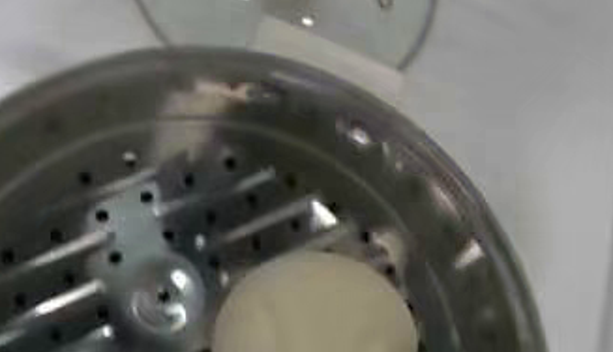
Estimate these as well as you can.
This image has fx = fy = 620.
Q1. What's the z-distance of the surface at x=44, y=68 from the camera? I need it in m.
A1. Depth: 0.481 m.

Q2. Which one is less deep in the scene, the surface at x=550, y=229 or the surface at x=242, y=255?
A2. The surface at x=242, y=255 is closer to the camera.

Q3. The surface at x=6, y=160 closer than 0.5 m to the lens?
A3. Yes

